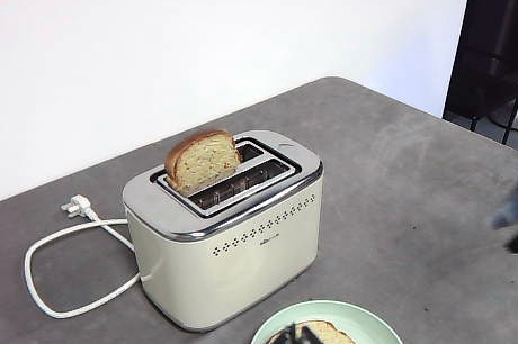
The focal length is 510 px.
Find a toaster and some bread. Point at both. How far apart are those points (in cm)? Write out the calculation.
Toaster: pixel (219, 247), depth ~ 58.3 cm
Bread: pixel (206, 157), depth ~ 63.8 cm
Offset across the image ~ 11.4 cm
Depth offset = 63.8 - 58.3 = 5.5 cm
Total distance = sqrt(offset across the image**2 + depth offset**2) = sqrt(11.4**2 + 5.5**2) = 12.7 cm
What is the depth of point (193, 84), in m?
1.059
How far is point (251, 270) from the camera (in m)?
0.651
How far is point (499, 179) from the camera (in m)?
0.984
